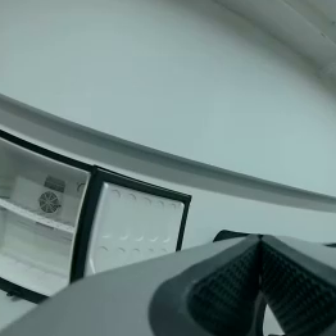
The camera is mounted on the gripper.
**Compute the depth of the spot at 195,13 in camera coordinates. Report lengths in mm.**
Roughly 1432 mm.

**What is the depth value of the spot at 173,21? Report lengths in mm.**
1383 mm, roughly.

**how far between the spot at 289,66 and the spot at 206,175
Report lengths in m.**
Somewhere around 1.47 m.

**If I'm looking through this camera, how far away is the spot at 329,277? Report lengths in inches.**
2 in.

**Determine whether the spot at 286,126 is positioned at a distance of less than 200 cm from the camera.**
yes

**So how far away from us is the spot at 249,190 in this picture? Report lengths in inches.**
Depth: 54 in.

